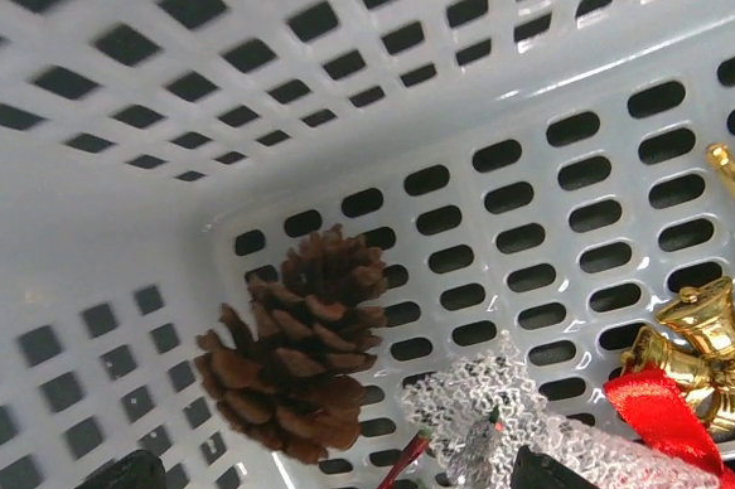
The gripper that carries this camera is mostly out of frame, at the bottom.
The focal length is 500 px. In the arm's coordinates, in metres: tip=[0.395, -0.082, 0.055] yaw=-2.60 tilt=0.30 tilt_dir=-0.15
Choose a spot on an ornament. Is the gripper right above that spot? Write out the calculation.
Ornament: at (706, 371)
Where the gripper would land: (355, 446)
Gap right in the picture: about 0.073 m
Gap up in the picture: about 0.015 m
Picture right, in the arm's axes = (cos(yaw), sin(yaw)) = (cos(-2.60), sin(-2.60)) = (-0.857, -0.516)
Picture up, in the arm's axes = (-sin(yaw), cos(yaw)) = (0.516, -0.857)
Move = gap right * picture right + gap up * picture up = 0.073 * (-0.857, -0.516) + 0.015 * (0.516, -0.857) = (-0.055, -0.051) m
New position = tip + move = (0.395, -0.082) + (-0.055, -0.051) = (0.340, -0.133) m
Distance to move = sqrt((-0.055)^2 + (-0.051)^2) = 0.075 m
Lined up (within 0.02 m)? 0.075 >= 0.02, so no
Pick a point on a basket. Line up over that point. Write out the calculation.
Basket: at (138, 151)
Where the gripper would land: (355, 446)
Gap right in the picture: about -0.037 m
Gap up in the picture: about 0.061 m
Picture right, in the arm's axes = (cos(yaw), sin(yaw)) = (cos(-2.60), sin(-2.60)) = (-0.857, -0.516)
Picture up, in the arm's axes = (-sin(yaw), cos(yaw)) = (0.516, -0.857)
Move = gap right * picture right + gap up * picture up = -0.037 * (-0.857, -0.516) + 0.061 * (0.516, -0.857) = (0.063, -0.033) m
New position = tip + move = (0.395, -0.082) + (0.063, -0.033) = (0.458, -0.115) m
Distance to move = sqrt(0.063^2 + (-0.033)^2) = 0.071 m
Lined up before moving (within 0.02 m)? 0.071 >= 0.02, so no
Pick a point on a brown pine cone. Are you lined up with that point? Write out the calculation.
Brown pine cone: at (283, 390)
Where the gripper would land: (355, 446)
Gap right in the picture: about -0.013 m
Gap up in the picture: about 0.016 m
Picture right, in the arm's axes = (cos(yaw), sin(yaw)) = (cos(-2.60), sin(-2.60)) = (-0.857, -0.516)
Picture up, in the arm's axes = (-sin(yaw), cos(yaw)) = (0.516, -0.857)
Move = gap right * picture right + gap up * picture up = -0.013 * (-0.857, -0.516) + 0.016 * (0.516, -0.857) = (0.019, -0.007) m
New position = tip + move = (0.395, -0.082) + (0.019, -0.007) = (0.414, -0.089) m
Distance to move = sqrt(0.019^2 + (-0.007)^2) = 0.02025 m
Lined up (within 0.02 m)? 0.02025 >= 0.02, so no
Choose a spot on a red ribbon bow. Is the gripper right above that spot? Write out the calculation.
Red ribbon bow: at (647, 397)
Where the gripper would land: (355, 446)
Gap right in the picture: about 0.062 m
Gap up in the picture: about 0.010 m
Picture right, in the arm's axes = (cos(yaw), sin(yaw)) = (cos(-2.60), sin(-2.60)) = (-0.857, -0.516)
Picture up, in the arm's axes = (-sin(yaw), cos(yaw)) = (0.516, -0.857)
Move = gap right * picture right + gap up * picture up = 0.062 * (-0.857, -0.516) + 0.010 * (0.516, -0.857) = (-0.048, -0.041) m
New position = tip + move = (0.395, -0.082) + (-0.048, -0.041) = (0.347, -0.123) m
Distance to move = sqrt((-0.048)^2 + (-0.041)^2) = 0.063 m
Lined up (within 0.02 m)? 0.063 >= 0.02, so no
